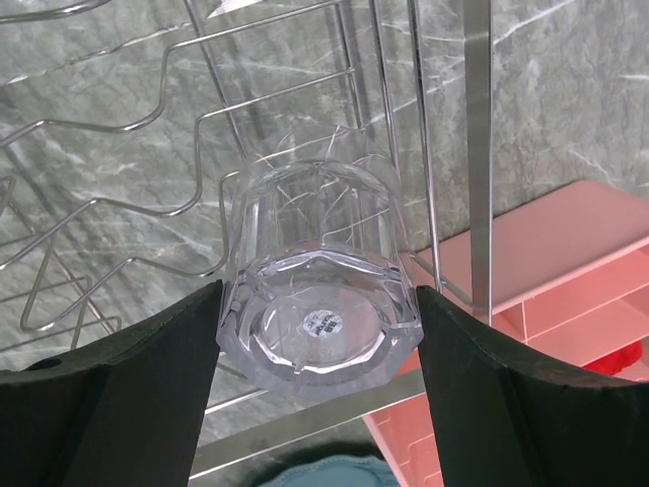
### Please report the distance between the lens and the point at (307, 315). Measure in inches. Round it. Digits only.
5

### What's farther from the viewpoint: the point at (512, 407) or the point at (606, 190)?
point at (606, 190)

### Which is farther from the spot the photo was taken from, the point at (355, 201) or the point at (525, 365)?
point at (355, 201)

